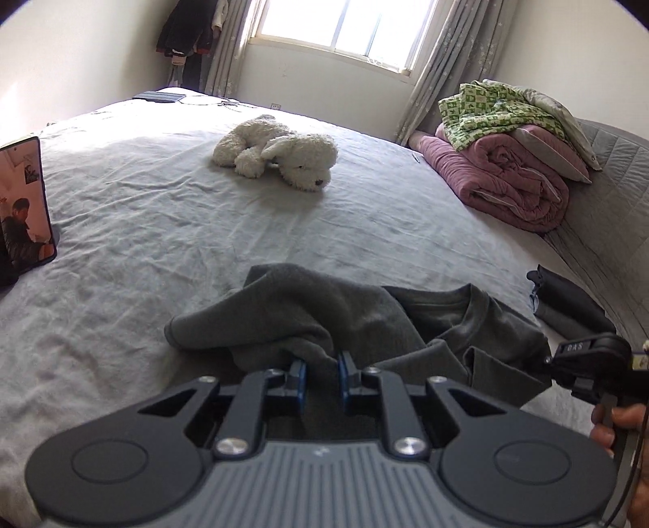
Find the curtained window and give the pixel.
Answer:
[345,29]

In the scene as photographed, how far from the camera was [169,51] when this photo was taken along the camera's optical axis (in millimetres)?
1575

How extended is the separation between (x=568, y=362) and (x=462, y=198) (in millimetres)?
861

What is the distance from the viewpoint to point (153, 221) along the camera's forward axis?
14.88 inches

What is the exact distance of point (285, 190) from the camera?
57.4 centimetres

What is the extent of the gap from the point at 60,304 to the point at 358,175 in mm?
750

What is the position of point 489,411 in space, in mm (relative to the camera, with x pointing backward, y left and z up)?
(-71, -48, -35)

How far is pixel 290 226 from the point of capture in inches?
18.48

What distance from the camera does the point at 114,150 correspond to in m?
0.552

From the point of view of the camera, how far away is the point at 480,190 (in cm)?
91.4

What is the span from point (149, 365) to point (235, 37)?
2561 millimetres

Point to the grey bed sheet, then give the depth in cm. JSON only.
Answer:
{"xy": [142, 202], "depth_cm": 40.7}

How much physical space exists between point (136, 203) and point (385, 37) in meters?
2.611

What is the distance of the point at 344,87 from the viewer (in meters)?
2.072

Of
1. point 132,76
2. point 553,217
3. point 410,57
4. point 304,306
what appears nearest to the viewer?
point 304,306

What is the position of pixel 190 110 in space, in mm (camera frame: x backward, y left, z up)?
(-1008, 534, 720)

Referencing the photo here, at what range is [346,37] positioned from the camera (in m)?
1.914

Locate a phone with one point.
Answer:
(26,202)

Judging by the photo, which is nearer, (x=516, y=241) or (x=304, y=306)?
(x=304, y=306)

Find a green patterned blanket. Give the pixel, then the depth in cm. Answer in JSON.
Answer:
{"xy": [494, 111], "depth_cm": 90.4}

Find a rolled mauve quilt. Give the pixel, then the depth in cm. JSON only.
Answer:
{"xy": [503, 178], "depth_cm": 89.5}

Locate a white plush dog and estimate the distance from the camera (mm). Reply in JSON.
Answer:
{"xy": [280, 152], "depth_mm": 553}

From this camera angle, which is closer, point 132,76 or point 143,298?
point 143,298
